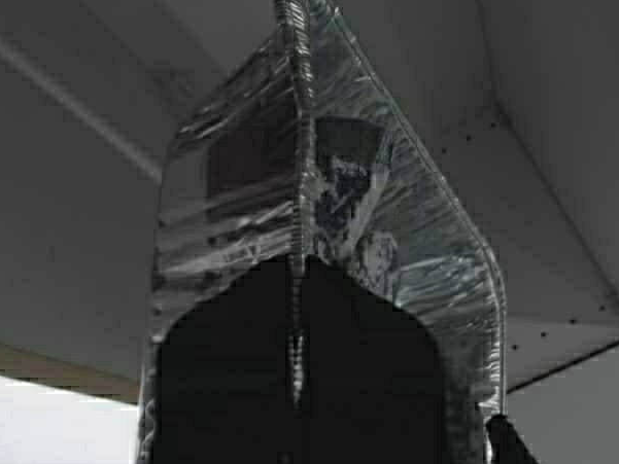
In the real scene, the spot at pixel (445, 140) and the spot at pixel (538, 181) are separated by 13.1 cm, point to point.
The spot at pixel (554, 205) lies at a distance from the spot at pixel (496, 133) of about 12.2 cm.
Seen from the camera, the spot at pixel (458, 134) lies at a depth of 87.7 cm.
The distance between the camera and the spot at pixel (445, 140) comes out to 88.0 cm.
